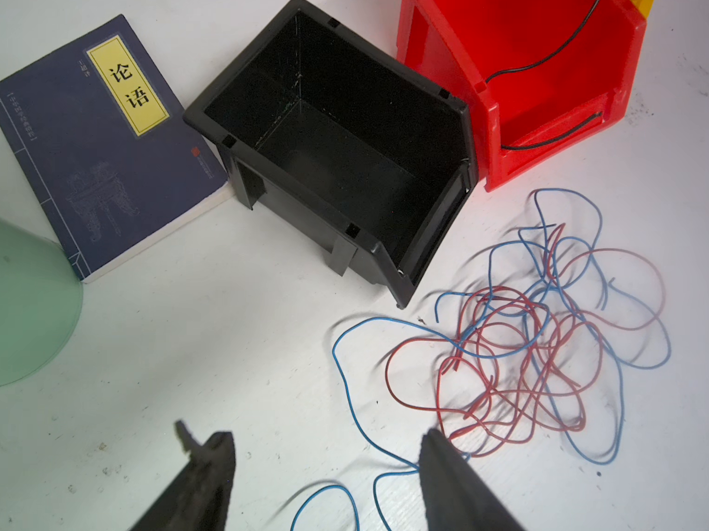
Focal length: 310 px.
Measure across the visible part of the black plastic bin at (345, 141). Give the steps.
Real size ≈ 18.4 cm
Opposite edges: (222, 72), (452, 220)
Apparent size = √((452 - 222)² + (220 - 72)²) = 274 px
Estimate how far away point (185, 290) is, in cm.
23.7
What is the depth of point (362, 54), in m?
0.212
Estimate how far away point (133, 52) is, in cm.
27.1
